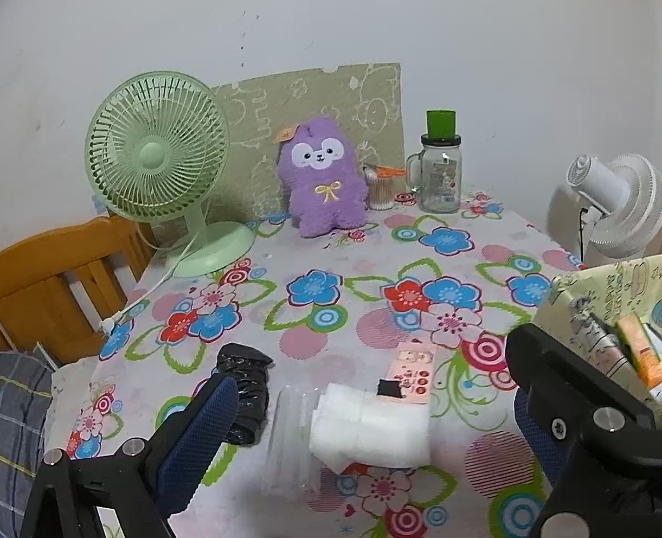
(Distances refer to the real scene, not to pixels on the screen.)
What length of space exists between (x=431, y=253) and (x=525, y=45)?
22.68 inches

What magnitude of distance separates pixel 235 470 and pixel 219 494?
0.03 meters

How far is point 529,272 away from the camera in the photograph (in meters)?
0.39

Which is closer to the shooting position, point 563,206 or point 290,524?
point 290,524

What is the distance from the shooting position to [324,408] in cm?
24.3

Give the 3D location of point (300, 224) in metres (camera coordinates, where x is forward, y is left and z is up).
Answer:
(0.567, 0.053, 0.076)

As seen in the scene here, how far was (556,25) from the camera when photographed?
1.661 ft

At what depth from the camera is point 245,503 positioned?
0.20 meters

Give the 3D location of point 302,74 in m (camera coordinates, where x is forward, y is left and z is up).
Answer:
(0.551, 0.063, 0.366)

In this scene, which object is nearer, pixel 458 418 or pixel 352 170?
pixel 458 418

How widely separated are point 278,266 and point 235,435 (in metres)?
0.30

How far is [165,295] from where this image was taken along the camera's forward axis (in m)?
0.47

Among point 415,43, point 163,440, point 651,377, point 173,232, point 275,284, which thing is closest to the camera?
point 163,440

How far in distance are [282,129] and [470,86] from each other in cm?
40.4

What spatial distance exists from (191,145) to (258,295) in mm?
222

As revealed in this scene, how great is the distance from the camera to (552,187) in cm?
73.8

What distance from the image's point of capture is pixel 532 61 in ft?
1.84

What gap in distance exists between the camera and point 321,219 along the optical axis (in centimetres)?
54.7

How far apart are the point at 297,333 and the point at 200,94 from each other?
0.33 metres

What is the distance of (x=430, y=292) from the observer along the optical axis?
1.285ft

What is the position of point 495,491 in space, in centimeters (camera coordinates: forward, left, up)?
(18.0, -11.4, -16.2)

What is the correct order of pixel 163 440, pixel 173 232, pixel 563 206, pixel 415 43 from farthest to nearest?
pixel 563 206, pixel 173 232, pixel 415 43, pixel 163 440

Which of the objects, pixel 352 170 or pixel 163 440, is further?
pixel 352 170
